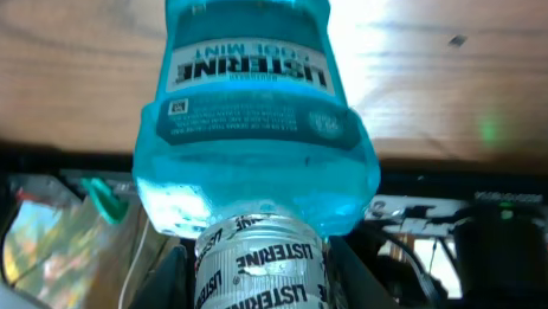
[request] From where this photo was taken, how far away is the sealed cap at x=260, y=275?
a: 31 cm
b: 7 cm
c: 12 cm
d: 19 cm
[reply] b
[request] From the camera's point of view, is the surface at x=133, y=136 or the surface at x=514, y=153 farther away?
a: the surface at x=133, y=136
b: the surface at x=514, y=153
[reply] a
[request] Depth to the surface at x=118, y=64, please.
a: 26 cm
b: 53 cm
[reply] a
[request] camera to the surface at x=432, y=140 distance pls
a: 29 cm
b: 58 cm
[reply] a
